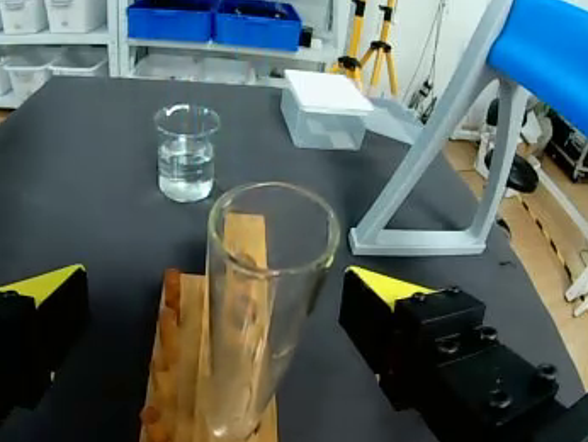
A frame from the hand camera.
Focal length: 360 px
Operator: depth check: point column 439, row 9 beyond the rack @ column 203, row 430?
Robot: yes
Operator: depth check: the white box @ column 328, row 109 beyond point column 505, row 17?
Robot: yes
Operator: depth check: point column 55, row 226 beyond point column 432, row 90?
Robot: no
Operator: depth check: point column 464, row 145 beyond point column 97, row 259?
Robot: yes
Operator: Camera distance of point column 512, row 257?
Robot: around 377 millimetres
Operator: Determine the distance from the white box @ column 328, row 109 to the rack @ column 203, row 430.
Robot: around 387 millimetres
